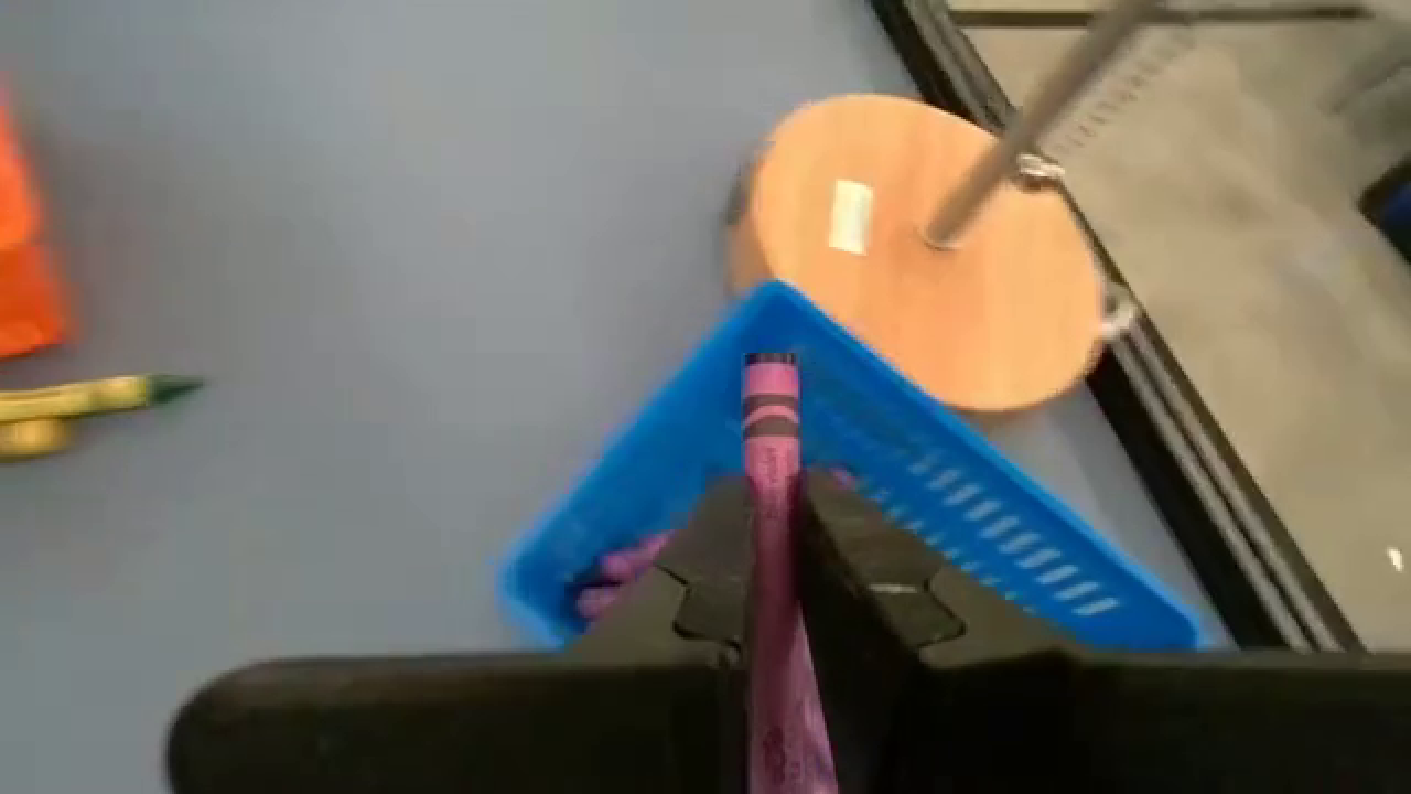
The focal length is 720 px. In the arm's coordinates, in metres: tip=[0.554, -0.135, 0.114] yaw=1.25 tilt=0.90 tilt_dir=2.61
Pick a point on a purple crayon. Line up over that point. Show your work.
Purple crayon: at (770, 451)
Where the gripper would land: (643, 646)
Offset right in the image ≈ -0.004 m
Offset up in the image ≈ 0.006 m
Image right, in the arm's axes = (cos(yaw), sin(yaw)) = (cos(1.25), sin(1.25)) = (0.315, 0.949)
Image up, in the arm's axes = (-sin(yaw), cos(yaw)) = (-0.949, 0.315)
Move = offset right * image right + offset up * image up = -0.004 * (0.315, 0.949) + 0.006 * (-0.949, 0.315) = (-0.007, -0.002) m
Target = tip + move = (0.554, -0.135) + (-0.007, -0.002) = (0.547, -0.137) m
Distance to move = sqrt((-0.007)^2 + (-0.002)^2) = 0.007 m
Lined up before moving (within 0.02 m)? 0.007 < 0.02, so yes
